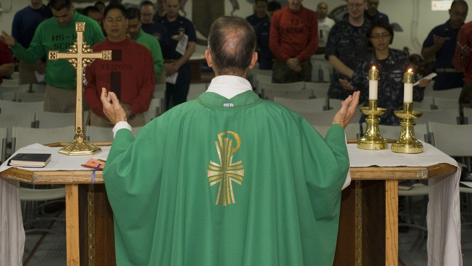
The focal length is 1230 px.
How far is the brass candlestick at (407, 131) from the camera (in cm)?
632.4
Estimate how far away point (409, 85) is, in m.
6.34
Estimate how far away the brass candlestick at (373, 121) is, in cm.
649.2
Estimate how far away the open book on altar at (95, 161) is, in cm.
558.2
